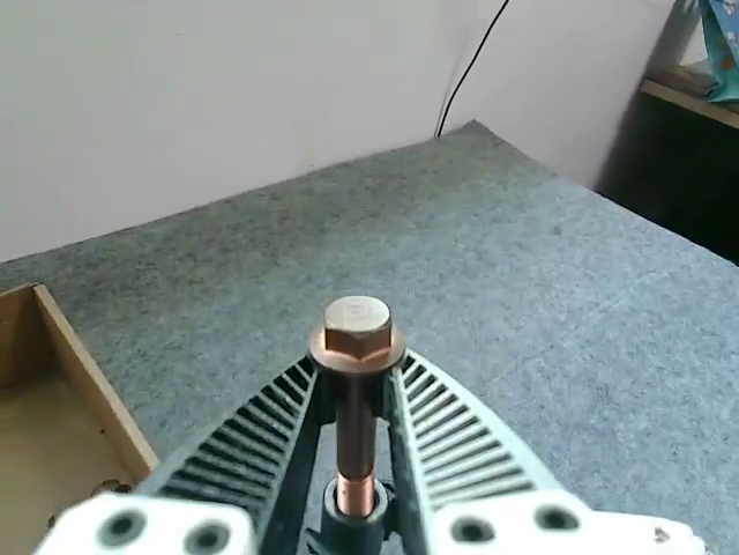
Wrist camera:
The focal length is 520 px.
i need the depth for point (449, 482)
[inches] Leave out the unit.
3.3
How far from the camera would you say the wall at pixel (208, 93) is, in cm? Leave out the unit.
41.4
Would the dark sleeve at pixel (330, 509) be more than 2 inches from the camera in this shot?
yes
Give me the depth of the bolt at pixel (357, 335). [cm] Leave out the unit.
10.7
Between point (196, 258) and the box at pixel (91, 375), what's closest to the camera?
box at pixel (91, 375)
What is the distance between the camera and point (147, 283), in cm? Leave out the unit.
38.3
